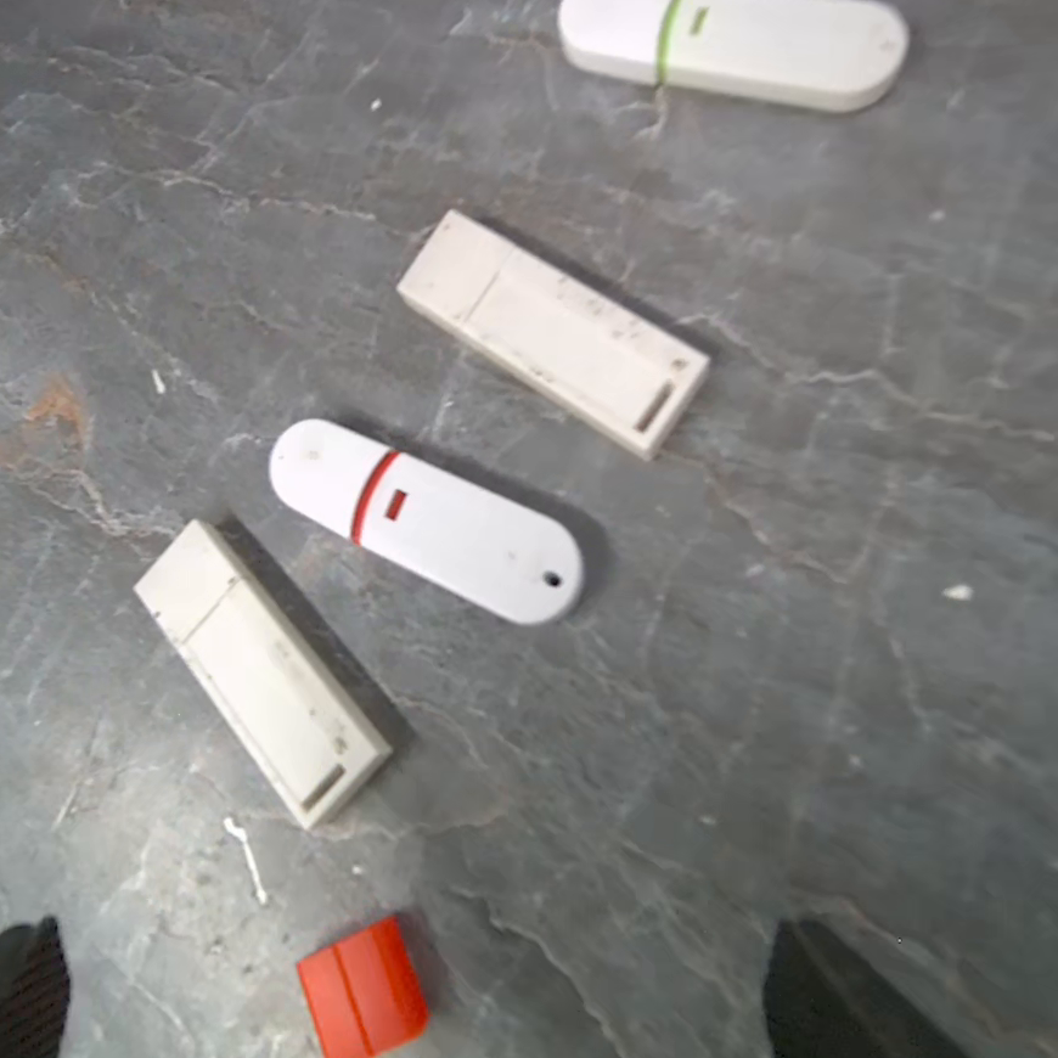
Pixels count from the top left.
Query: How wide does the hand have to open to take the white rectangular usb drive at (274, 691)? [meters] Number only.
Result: 0.019
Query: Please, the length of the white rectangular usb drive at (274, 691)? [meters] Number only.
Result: 0.056
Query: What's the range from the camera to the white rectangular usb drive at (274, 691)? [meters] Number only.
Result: 0.143
